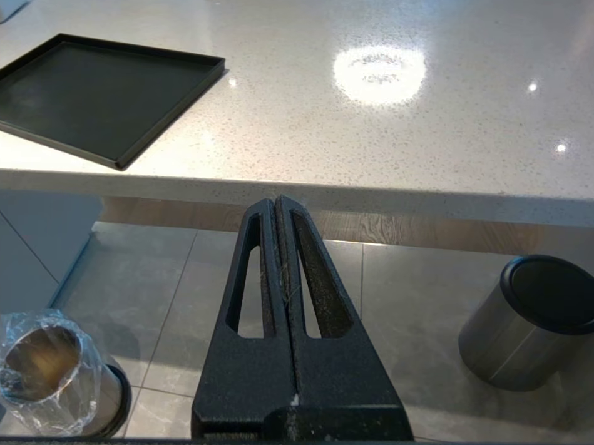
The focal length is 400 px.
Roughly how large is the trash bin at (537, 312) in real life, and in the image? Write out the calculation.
Real span ≈ 34.7 cm
Opposite edges: (476, 374), (581, 269)
Span in pixels = √((581 - 476)² + (374 - 269)²) = 148 px
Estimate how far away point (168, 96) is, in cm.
51.8
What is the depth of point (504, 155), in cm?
38.0
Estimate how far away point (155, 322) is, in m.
1.196
